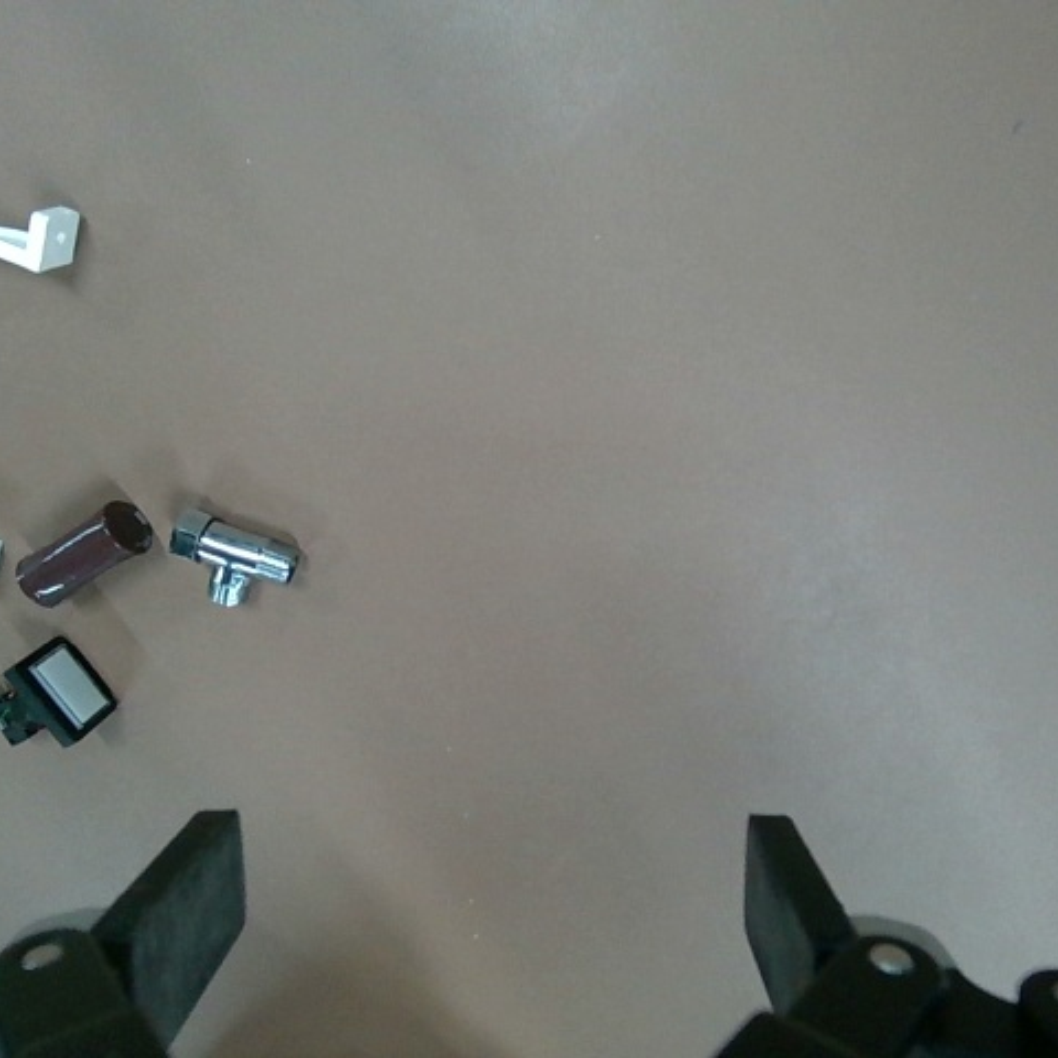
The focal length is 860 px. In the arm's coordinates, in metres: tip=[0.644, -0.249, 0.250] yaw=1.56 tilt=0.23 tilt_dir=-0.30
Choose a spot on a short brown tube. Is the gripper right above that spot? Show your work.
Short brown tube: pixel (115, 534)
Where the gripper would land: (560, 504)
Offset right in the picture: about -0.212 m
Offset up in the picture: about -0.009 m
Picture right, in the arm's axes = (cos(yaw), sin(yaw)) = (cos(1.56), sin(1.56)) = (0.011, 1.000)
Picture up, in the arm's axes = (-sin(yaw), cos(yaw)) = (-1.000, 0.011)
Move = offset right * picture right + offset up * picture up = -0.212 * (0.011, 1.000) + (-0.009) * (-1.000, 0.011) = (0.007, -0.212) m
Target = tip + move = (0.644, -0.249) + (0.007, -0.212) = (0.651, -0.461) m
Distance to move = sqrt(0.007^2 + (-0.212)^2) = 0.212 m
Lined up (within 0.02 m)? 0.212 >= 0.02, so no
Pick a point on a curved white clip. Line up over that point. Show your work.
Curved white clip: pixel (42, 247)
Where the gripper would land: (560, 504)
Offset right in the picture: about -0.220 m
Offset up in the picture: about 0.121 m
Picture right, in the arm's axes = (cos(yaw), sin(yaw)) = (cos(1.56), sin(1.56)) = (0.011, 1.000)
Picture up, in the arm's axes = (-sin(yaw), cos(yaw)) = (-1.000, 0.011)
Move = offset right * picture right + offset up * picture up = -0.220 * (0.011, 1.000) + 0.121 * (-1.000, 0.011) = (-0.123, -0.219) m
Target = tip + move = (0.644, -0.249) + (-0.123, -0.219) = (0.521, -0.468) m
Distance to move = sqrt((-0.123)^2 + (-0.219)^2) = 0.251 m
Lined up already (within 0.02 m)? 0.251 >= 0.02, so no
